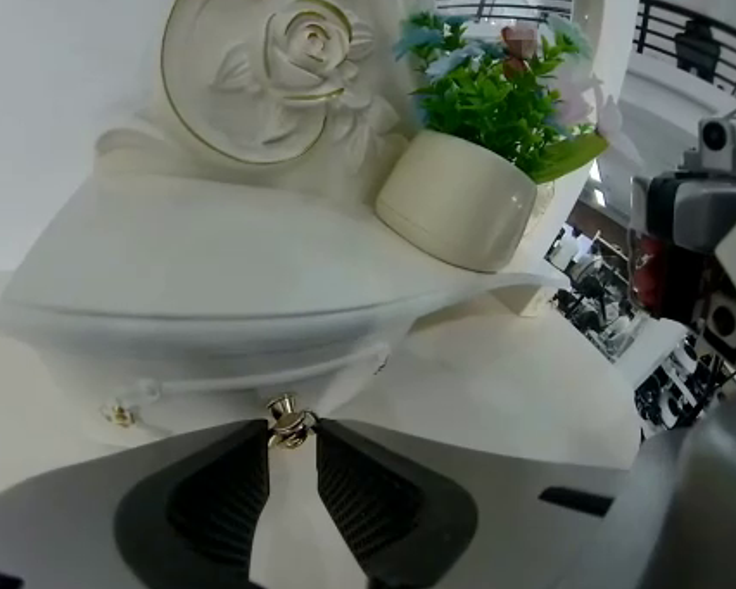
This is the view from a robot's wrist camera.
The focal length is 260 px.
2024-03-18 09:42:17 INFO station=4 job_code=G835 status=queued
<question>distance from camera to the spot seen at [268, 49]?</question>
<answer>approx. 10.5 centimetres</answer>
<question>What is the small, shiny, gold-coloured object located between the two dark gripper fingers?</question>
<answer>A small metal knob</answer>
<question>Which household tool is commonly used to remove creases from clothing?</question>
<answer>An iron</answer>
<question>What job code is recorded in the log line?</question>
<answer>The recorded job code is G835.</answer>
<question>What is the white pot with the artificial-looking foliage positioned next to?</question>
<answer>A carved rose decoration</answer>
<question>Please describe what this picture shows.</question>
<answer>A robotic gripper with dark fingers reaches towards a gold-coloured knob on a white piece of furniture, which is decorated with a carved rose and a pot of colourful flowers.</answer>
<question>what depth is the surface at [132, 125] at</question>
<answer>approx. 9.3 centimetres</answer>
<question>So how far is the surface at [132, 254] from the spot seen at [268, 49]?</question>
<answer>approx. 13.4 centimetres</answer>
